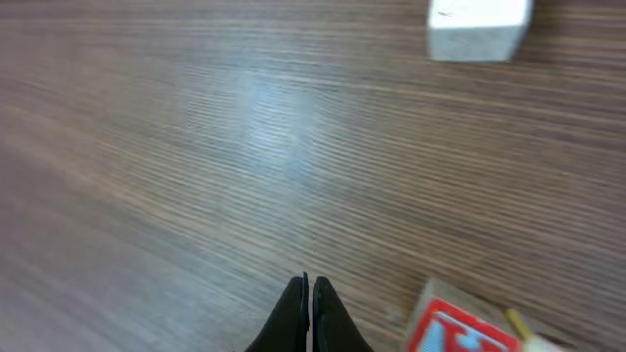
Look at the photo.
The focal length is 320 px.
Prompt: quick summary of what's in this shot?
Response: A close view of a brown wood-grain surface with a pale block at the top right, a partly visible item with a red face at the bottom right, and dark gripper tips at the bottom edge.

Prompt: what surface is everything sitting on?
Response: Brown wood-grain tabletop

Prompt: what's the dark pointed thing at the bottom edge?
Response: It looks like the pair of black fingertips of the gripper.

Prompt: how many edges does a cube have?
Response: A cube has 12 edges.

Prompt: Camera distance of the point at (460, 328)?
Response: 10.3 cm.

